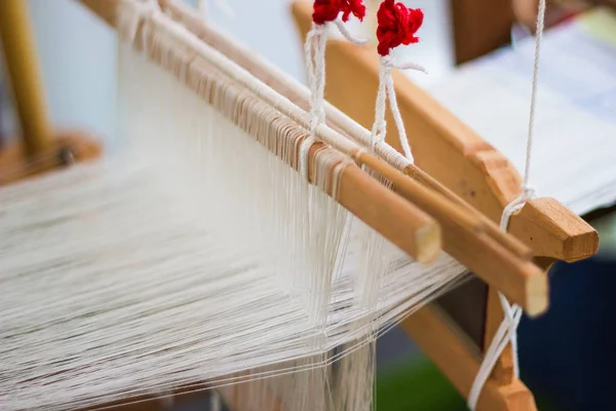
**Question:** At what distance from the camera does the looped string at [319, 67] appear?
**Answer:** 80.4cm.

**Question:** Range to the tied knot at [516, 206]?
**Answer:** 80.8cm.

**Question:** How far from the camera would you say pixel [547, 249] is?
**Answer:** 78.3cm.

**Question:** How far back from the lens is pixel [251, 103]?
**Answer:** 86.9cm.

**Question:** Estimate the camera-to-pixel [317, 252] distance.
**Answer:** 84.2cm.

